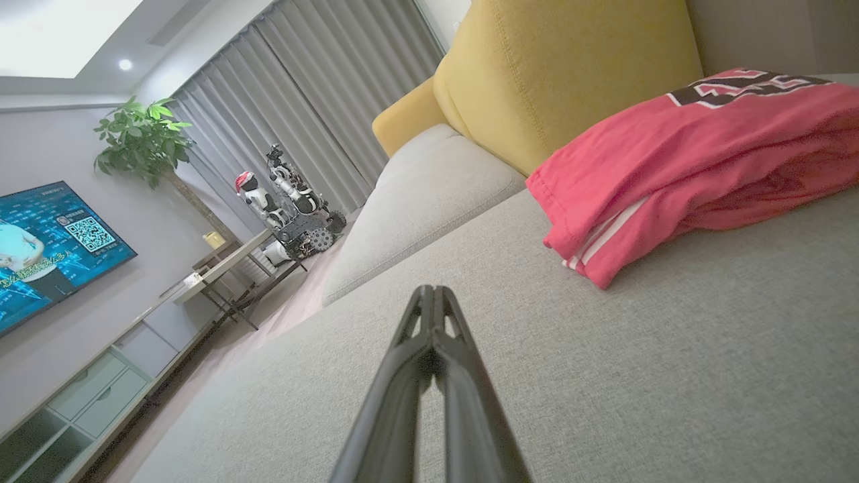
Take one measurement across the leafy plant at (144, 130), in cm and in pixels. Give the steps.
Real size ≈ 66.9 cm
Endpoints: (132, 174), (153, 102)
Apparent size = √((153 − 132)² + (174 − 102)²) = 75 px
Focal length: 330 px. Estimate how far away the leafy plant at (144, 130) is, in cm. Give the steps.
Distance = focal length × real size ÷ apparent size = 330 × 66.9 ÷ 75 = 294.4 cm
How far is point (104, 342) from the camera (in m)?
2.015
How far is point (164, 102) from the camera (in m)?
3.232
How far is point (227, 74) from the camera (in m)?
3.281
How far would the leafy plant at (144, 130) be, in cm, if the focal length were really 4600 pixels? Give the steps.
Distance = focal length × real size ÷ apparent size = 4600 × 66.9 ÷ 75 = 4103.2 cm
